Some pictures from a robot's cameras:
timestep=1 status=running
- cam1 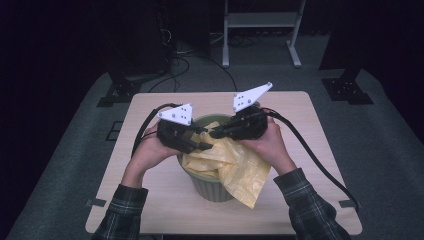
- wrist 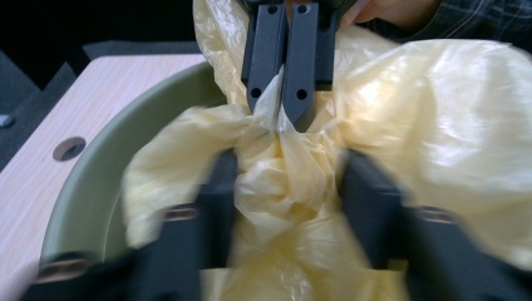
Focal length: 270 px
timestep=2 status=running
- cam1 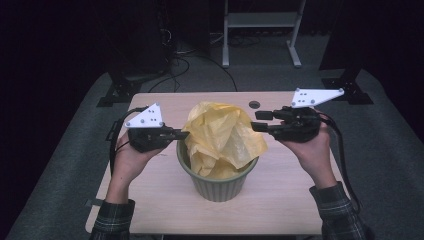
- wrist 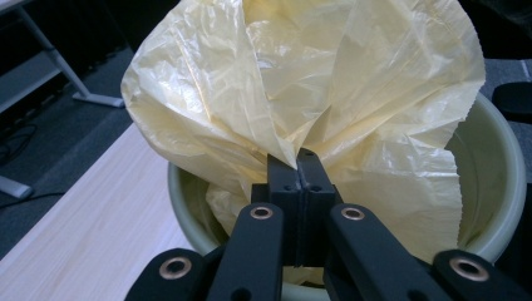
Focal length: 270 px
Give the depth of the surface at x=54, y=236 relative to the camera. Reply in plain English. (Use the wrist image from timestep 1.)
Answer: Maybe 12.0 cm.
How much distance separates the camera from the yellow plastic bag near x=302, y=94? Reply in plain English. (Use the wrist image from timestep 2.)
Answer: Roughly 13.9 cm.
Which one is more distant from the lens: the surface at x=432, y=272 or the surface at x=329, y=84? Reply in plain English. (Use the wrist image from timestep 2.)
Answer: The surface at x=329, y=84, it's more distant.
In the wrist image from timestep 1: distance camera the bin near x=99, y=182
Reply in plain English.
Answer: It's 15.2 cm away.
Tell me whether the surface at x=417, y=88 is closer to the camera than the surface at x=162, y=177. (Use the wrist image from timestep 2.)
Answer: yes
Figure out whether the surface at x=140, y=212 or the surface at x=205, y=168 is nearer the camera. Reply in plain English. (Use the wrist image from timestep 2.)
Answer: Closer: the surface at x=205, y=168
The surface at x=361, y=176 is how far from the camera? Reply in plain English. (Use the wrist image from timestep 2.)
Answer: Roughly 13.1 cm from the viewpoint.
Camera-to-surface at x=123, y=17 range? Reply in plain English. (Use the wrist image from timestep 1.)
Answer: The surface at x=123, y=17 sits about 138.0 cm away.
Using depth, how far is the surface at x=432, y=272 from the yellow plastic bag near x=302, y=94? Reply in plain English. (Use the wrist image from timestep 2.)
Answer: About 9.9 cm, straight-line.
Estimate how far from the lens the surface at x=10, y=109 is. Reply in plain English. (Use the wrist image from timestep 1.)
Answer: Depth: 155.7 cm.
